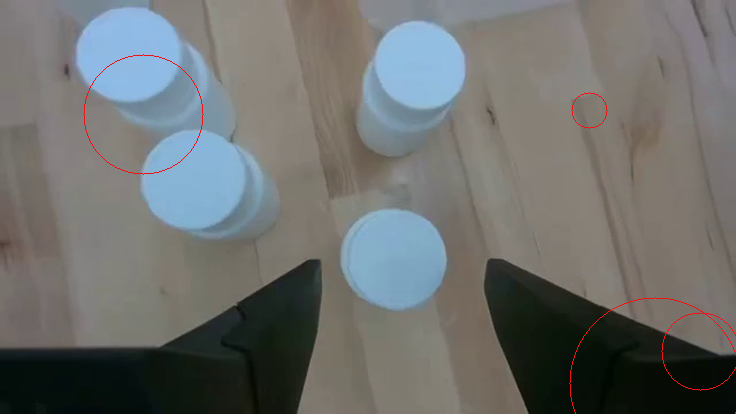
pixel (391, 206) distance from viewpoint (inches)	8.1
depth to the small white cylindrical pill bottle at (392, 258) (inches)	5.2
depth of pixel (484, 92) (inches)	8.6
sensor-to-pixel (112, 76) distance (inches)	5.1
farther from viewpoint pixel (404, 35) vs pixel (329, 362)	pixel (329, 362)
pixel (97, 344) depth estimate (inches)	7.3
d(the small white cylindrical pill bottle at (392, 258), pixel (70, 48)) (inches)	8.1
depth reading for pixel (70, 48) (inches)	7.8
